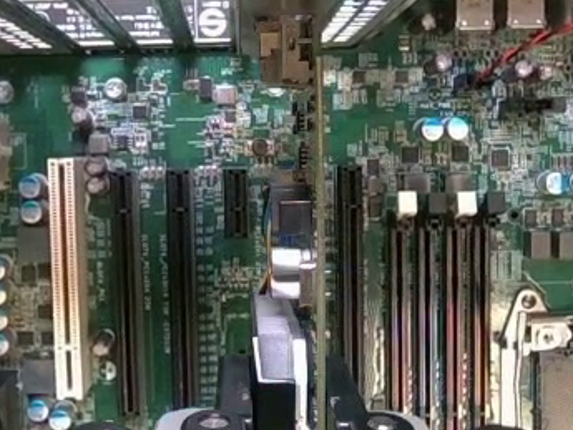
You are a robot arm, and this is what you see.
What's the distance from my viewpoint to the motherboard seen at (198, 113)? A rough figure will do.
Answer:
9 in
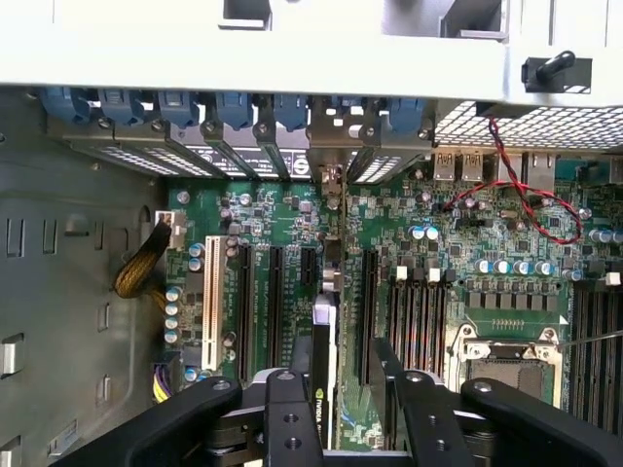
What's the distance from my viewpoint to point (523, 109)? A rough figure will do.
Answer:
5 in
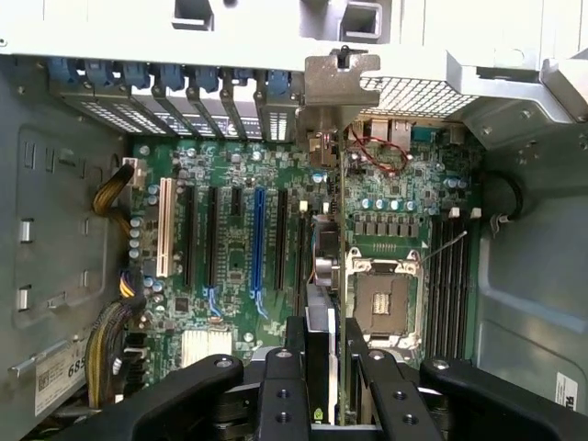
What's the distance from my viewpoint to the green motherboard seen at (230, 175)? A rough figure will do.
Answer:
13 in
